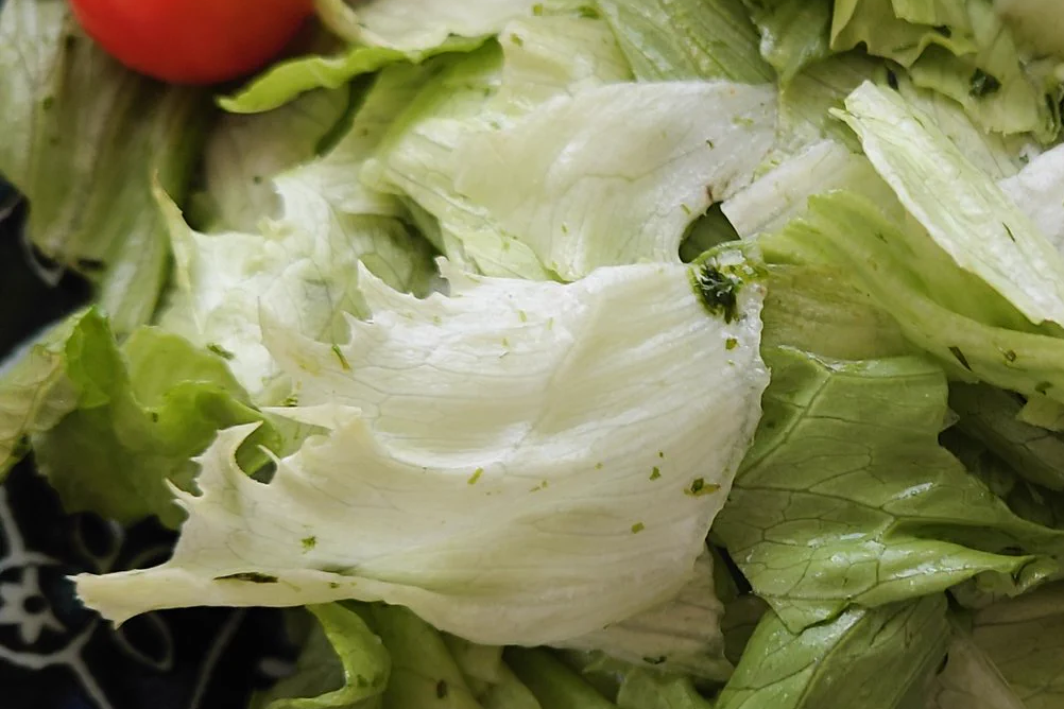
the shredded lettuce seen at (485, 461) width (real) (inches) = 1.5
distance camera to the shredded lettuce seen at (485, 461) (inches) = 10.4
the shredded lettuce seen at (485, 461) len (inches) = 3.0
